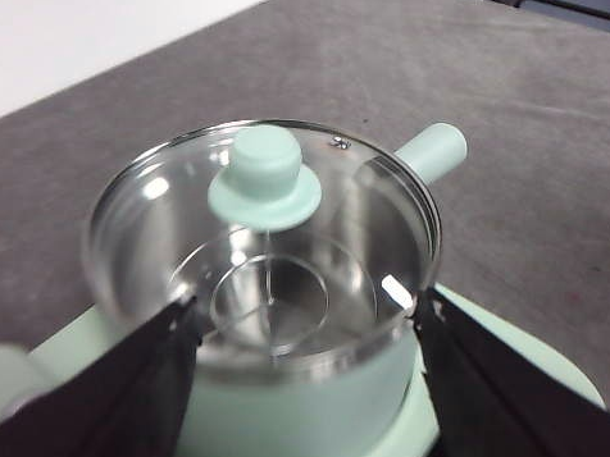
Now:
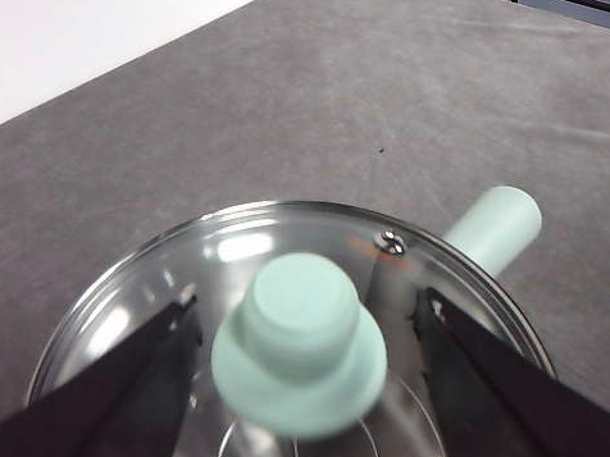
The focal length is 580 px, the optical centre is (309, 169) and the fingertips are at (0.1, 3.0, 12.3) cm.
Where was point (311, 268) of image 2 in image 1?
[272, 131]
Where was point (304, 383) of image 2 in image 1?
[266, 201]
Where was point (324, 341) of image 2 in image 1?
[277, 170]
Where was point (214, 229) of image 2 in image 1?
[218, 140]
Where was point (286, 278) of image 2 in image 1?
[256, 135]
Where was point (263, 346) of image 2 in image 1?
[240, 174]
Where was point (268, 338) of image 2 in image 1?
[242, 167]
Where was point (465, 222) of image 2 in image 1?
[407, 147]
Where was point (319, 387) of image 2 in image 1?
[276, 203]
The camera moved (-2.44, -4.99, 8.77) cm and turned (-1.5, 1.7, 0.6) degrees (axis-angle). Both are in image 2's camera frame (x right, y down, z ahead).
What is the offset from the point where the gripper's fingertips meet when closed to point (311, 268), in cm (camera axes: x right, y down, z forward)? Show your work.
Match in image 1: (272, 131)
Lens distortion: small
With the camera's turn undone = (272, 131) rotated by (1.5, -1.7, -0.6) degrees = (254, 116)
Disparity in y = 116 - 268 = -152 px
Pixels from centre = 116 - 169 = -53 px
Depth = (focal length × move down - pixels from centre × move ahead) / disparity = (580 × (-4.99) - (-53) × 8.77) / (-152) = (-2894.2 - (-464.81)) / (-152) = -2429.39 / (-152) = 16.0 cm
Right of the camera = (x - centre x) × depth / focal length = (311 - 309) × 16.0 / 580 = 0.1 cm
Down from the camera = (y - centre y) × depth / focal length = (268 - 169) × 16.0 / 580 = 2.7 cm
Offset = (right, down, depth) - fingertips = (0.1, 2.7, 16.0) - (0.1, 3.0, 12.3) = (0.0, -0.3, 3.7) cm
Would closing now pinch that exact spot? no
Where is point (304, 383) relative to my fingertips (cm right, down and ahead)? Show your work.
Match in image 1: (266, 201)
Lens distortion: small
With the camera's turn undone = (266, 201) rotated by (1.5, -1.7, -0.6) degrees = (249, 186)
Disparity in y = 186 - 383 = -197 px
Pixels from centre = 186 - 169 = 17 px
Depth = (focal length × move down - pixels from centre × move ahead) / disparity = (580 × (-4.99) - 17 × 8.77) / (-197) = (-2894.2 - 149.09) / (-197) = -3043.29 / (-197) = 15.4 cm
Right of the camera = (x - centre x) × depth / focal length = (304 - 309) × 15.4 / 580 = -0.1 cm
Down from the camera = (y - centre y) × depth / focal length = (383 - 169) × 15.4 / 580 = 5.7 cm
Offset = (right, down, depth) - fingertips = (-0.1, 5.7, 15.4) - (0.1, 3.0, 12.3) = (-0.2, 2.7, 3.1) cm
Would closing now pinch that exact spot? no
